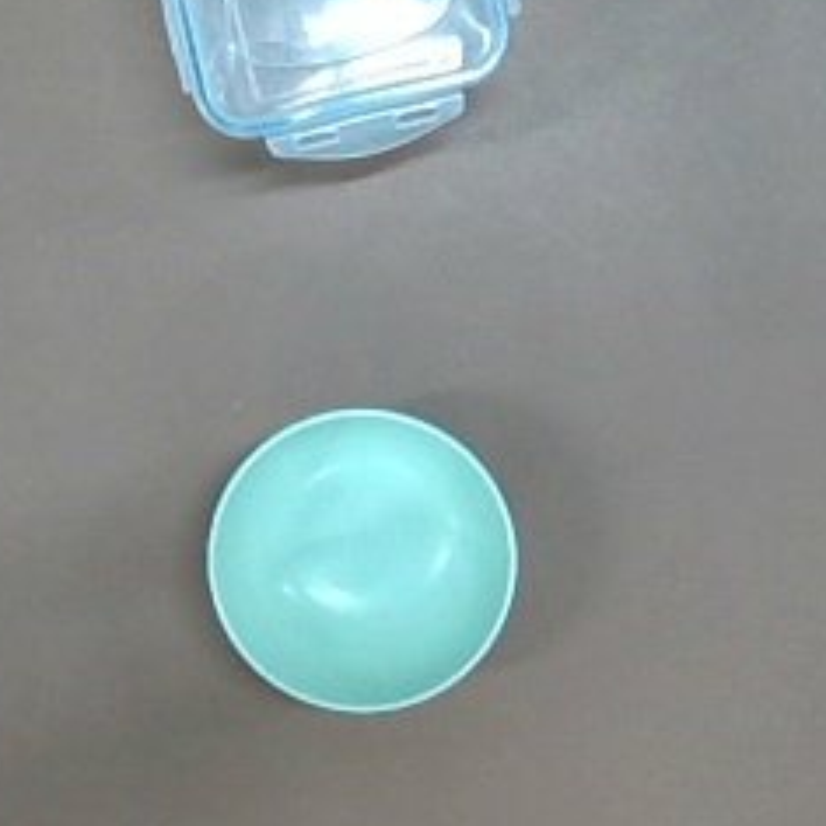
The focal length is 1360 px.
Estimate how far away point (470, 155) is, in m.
0.62
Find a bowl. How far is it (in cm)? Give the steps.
Position in the image: (362, 537)
Edge pixels: (208, 561), (516, 561)
Size in the image = 516 - 208 = 308 px
Real size: about 13.9 cm
Distance from the camera = focal length * real size / size in the image = 1360 * 13.9 / 308 = 61.4 cm
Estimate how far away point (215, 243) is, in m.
0.62
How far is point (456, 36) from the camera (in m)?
0.55
